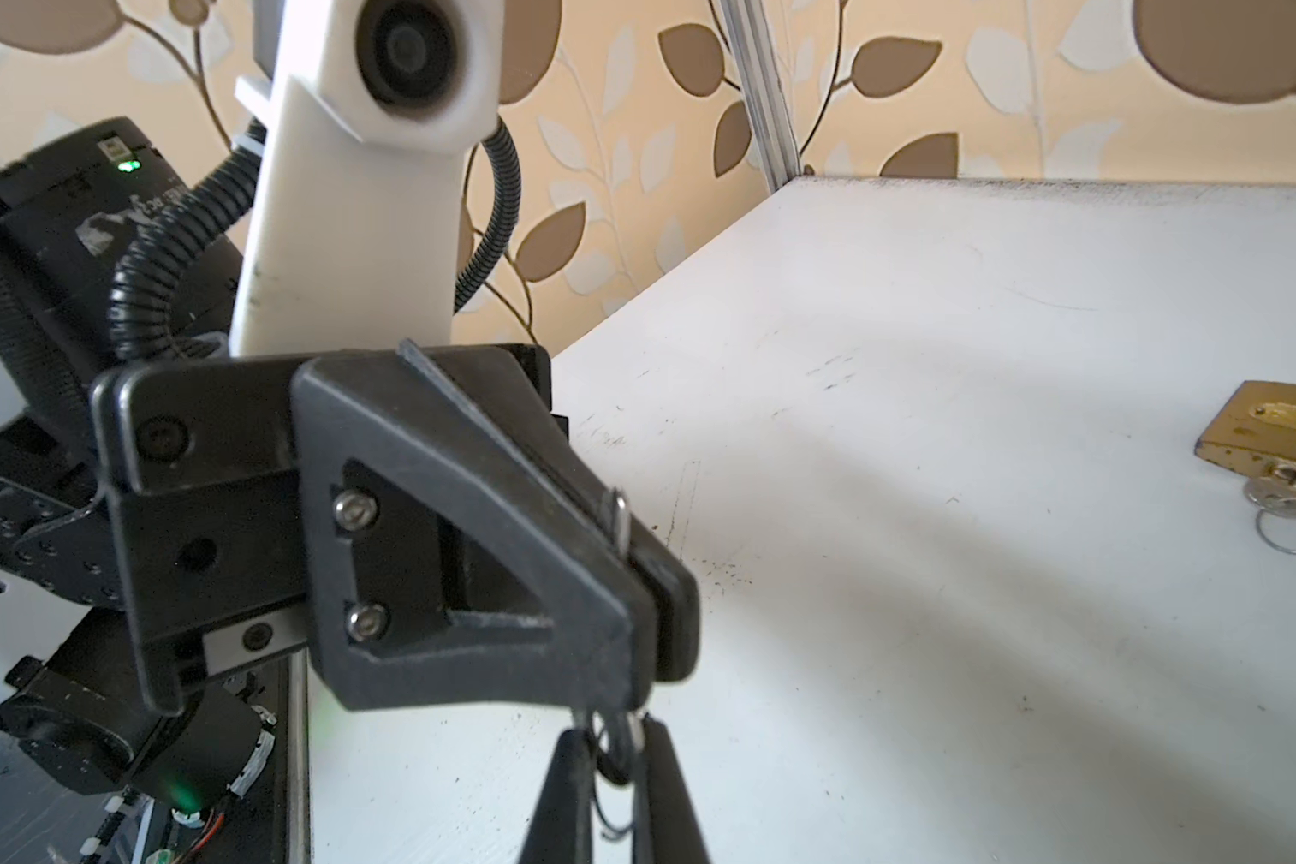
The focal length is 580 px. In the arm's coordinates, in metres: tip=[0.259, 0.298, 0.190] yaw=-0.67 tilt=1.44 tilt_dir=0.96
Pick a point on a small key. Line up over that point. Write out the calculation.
Small key: at (1271, 493)
Spot straight below the gripper: (603, 758)
Gap right in the image ~ 0.236 m
Gap up in the image ~ 0.136 m
Image right, in the arm's axes = (cos(yaw), sin(yaw)) = (cos(-0.67), sin(-0.67)) = (0.784, -0.621)
Image up, in the arm's axes = (-sin(yaw), cos(yaw)) = (0.621, 0.784)
Move = gap right * image right + gap up * image up = 0.236 * (0.784, -0.621) + 0.136 * (0.621, 0.784) = (0.269, -0.040) m
New position = tip + move = (0.259, 0.298) + (0.269, -0.040) = (0.528, 0.258) m
Length of the move = sqrt(0.269**2 + (-0.040)**2) = 0.272 m
Lined up before the move (within 0.02 m)? 0.272 >= 0.02, so no
